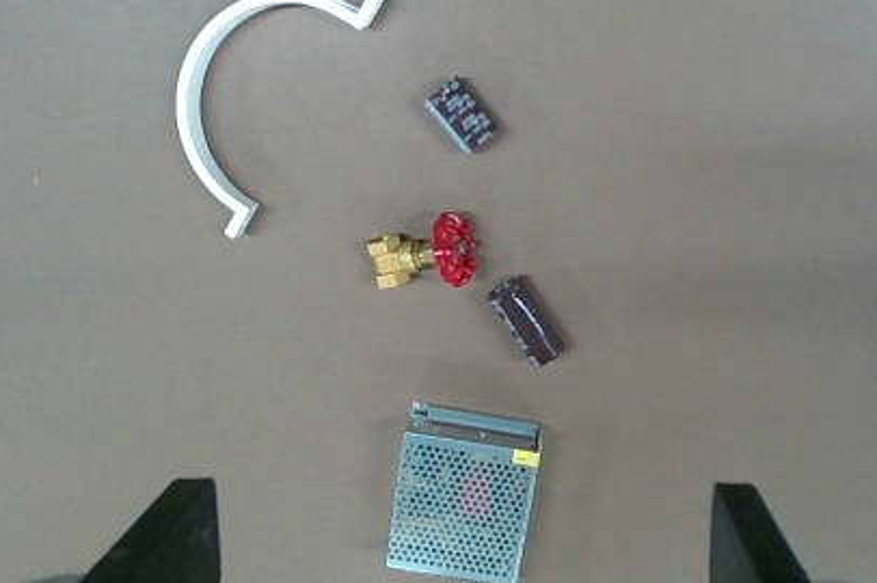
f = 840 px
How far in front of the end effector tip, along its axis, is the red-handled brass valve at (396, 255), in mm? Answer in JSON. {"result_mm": 424}
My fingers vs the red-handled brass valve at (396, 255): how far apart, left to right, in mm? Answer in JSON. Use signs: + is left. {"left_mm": 75}
